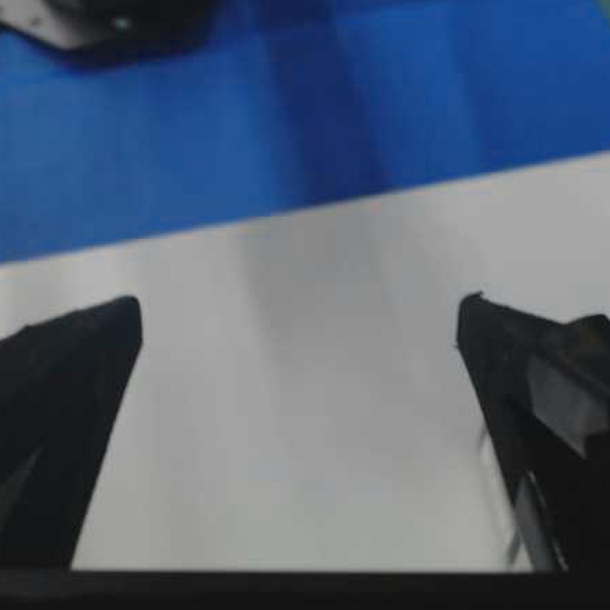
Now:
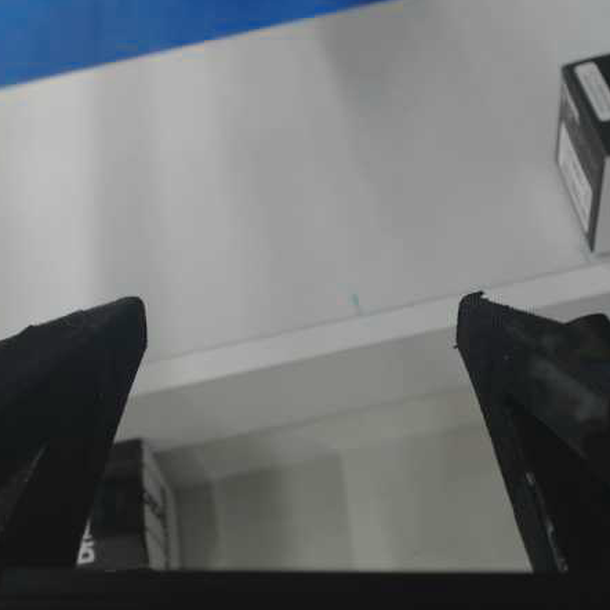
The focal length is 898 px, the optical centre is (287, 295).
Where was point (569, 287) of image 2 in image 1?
out of view
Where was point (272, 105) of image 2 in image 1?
[195, 337]
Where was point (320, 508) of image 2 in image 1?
out of view
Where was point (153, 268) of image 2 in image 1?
hidden
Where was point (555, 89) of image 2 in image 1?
hidden
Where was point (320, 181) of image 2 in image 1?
[242, 447]
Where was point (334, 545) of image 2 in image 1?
out of view
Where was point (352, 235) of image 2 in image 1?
[273, 524]
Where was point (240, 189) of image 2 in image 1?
[160, 449]
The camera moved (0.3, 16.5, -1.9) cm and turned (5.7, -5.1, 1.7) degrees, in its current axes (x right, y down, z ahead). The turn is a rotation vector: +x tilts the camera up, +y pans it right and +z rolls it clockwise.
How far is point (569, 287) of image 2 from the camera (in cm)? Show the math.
In image 1: out of view, so can't triangulate
Depth by eye ≈ 35.8 cm
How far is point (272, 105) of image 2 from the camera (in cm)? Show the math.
In image 1: (195, 337)
Lens distortion: small
With the camera's turn undone = (195, 337) rotated by (-5.7, 5.1, -1.7) degrees = (277, 428)
Shift in y = 428 - 105 = 323 px
Pixels from centre = 428 - 295 = 133 px
Depth = (focal length * move down - pixels from centre * move ahead) / shift = (898 * 16.5 - 133 * (-1.9)) / 323 = (14817 - (-252.7)) / 323 = 15069.7 / 323 = 46.7 cm
